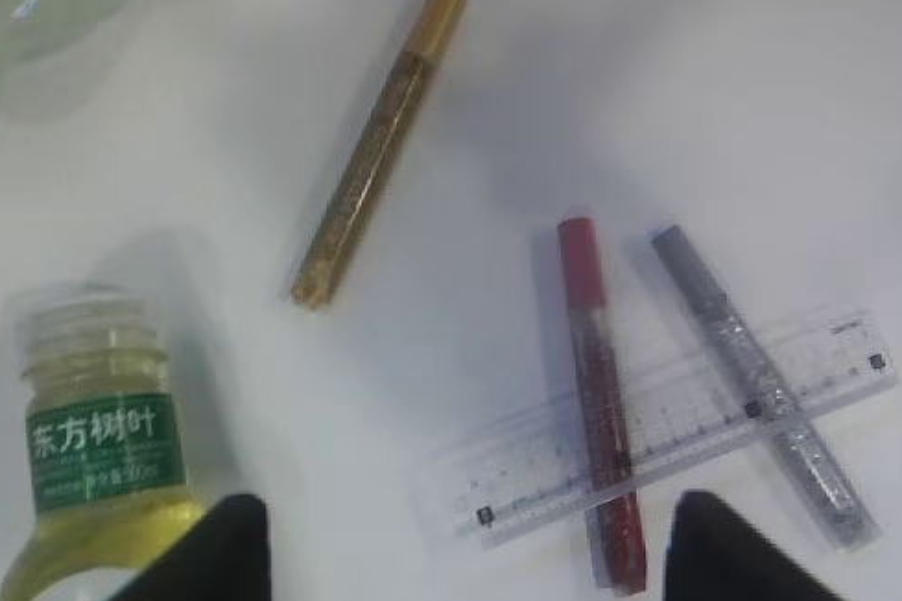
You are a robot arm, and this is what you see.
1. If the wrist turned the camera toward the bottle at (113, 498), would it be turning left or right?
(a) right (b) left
b
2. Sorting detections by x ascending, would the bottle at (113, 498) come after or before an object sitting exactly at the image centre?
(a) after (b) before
b
